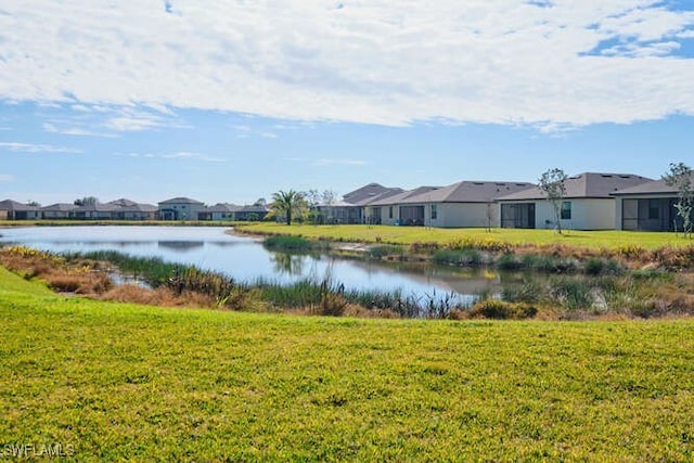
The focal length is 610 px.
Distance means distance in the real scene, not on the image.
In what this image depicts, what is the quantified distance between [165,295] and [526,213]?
39751mm

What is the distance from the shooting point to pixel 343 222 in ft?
244

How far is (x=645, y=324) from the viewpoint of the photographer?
349 inches

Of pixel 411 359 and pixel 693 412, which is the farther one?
pixel 411 359

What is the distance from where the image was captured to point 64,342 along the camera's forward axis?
7.26 m

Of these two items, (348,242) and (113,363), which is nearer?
(113,363)

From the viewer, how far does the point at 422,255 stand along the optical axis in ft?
97.0

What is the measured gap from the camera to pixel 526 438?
475 centimetres

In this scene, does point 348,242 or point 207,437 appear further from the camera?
point 348,242

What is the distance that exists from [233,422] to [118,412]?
1.00m

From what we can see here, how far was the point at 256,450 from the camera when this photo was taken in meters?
4.48

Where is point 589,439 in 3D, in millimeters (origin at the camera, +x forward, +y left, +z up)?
(4715, -1867, -1604)

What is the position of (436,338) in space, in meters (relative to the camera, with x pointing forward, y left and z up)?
(7.75, -1.13, -1.36)

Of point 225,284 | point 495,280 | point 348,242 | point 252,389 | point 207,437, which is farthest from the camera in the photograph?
point 348,242

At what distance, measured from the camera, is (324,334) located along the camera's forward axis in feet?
26.5

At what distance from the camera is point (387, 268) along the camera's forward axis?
25.6 metres

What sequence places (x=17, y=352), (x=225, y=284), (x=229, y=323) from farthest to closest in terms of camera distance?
(x=225, y=284) > (x=229, y=323) > (x=17, y=352)

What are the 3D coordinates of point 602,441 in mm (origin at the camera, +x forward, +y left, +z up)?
(4691, -1958, -1613)

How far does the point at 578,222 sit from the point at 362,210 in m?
36.5

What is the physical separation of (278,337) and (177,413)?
8.85 feet

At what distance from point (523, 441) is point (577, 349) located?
2756mm

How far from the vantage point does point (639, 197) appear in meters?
36.8

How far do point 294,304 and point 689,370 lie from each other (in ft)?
28.3
